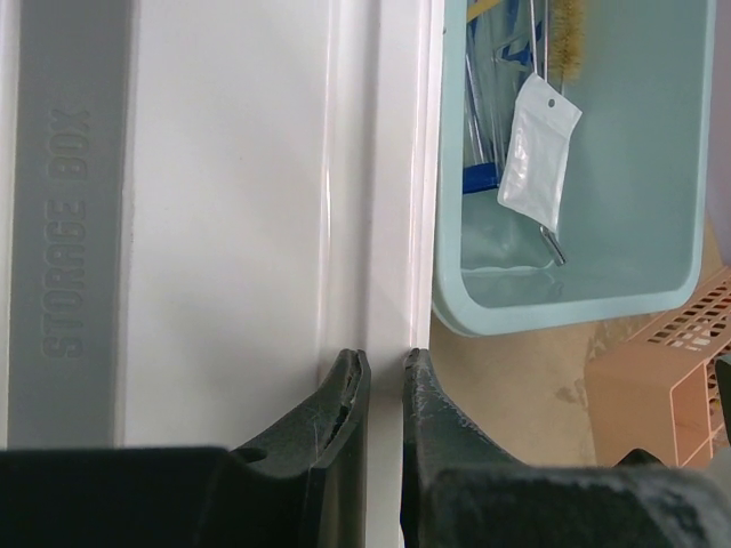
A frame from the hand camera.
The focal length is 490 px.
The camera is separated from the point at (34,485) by 3.4 centimetres.
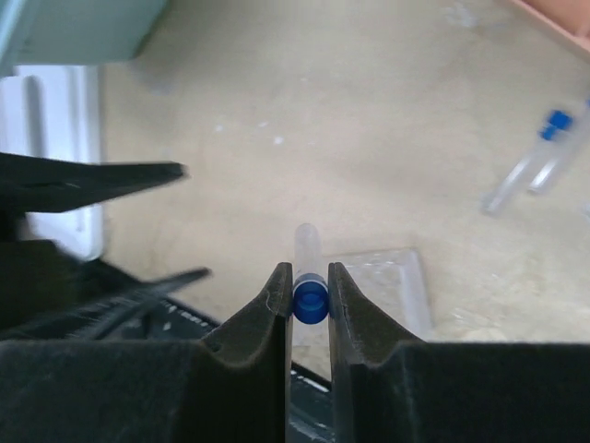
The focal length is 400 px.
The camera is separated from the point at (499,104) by 28.2 centimetres.
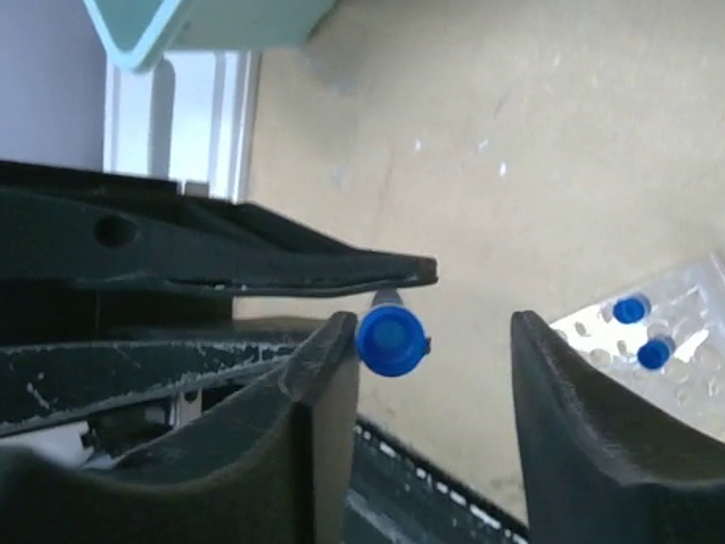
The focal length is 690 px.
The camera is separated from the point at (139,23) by 46.9 centimetres.
